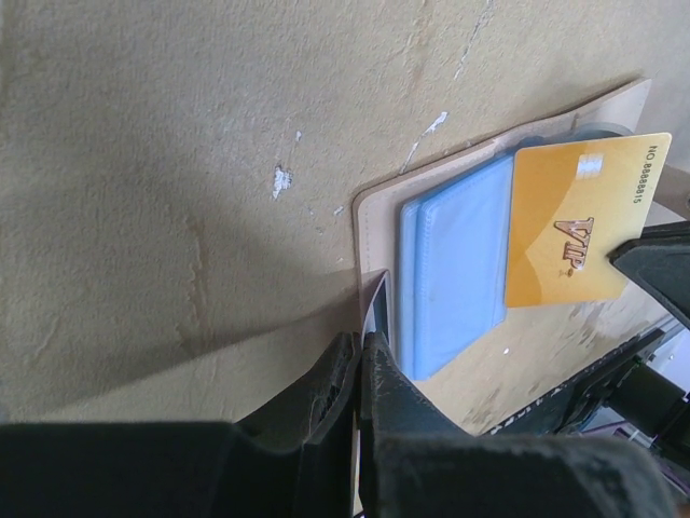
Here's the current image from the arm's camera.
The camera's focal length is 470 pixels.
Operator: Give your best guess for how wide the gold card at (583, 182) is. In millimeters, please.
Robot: 54 mm.
